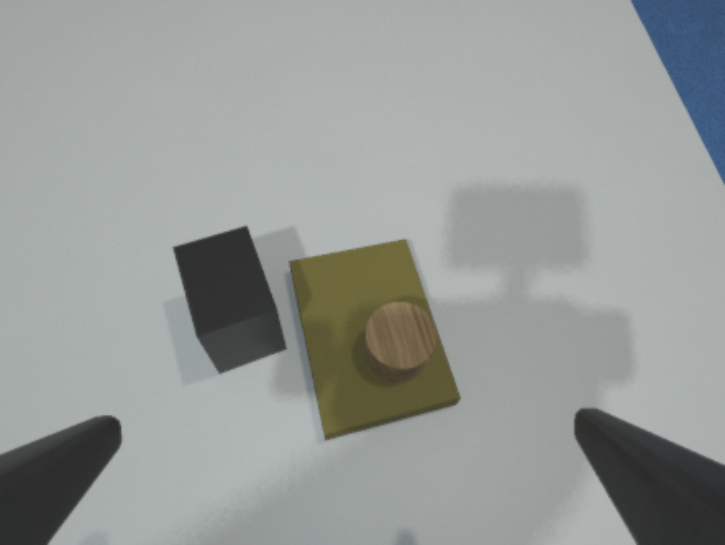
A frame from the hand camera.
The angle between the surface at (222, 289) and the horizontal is 0 degrees.
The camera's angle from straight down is 29 degrees.
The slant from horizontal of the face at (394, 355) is 0 degrees.
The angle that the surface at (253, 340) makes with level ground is 90 degrees.
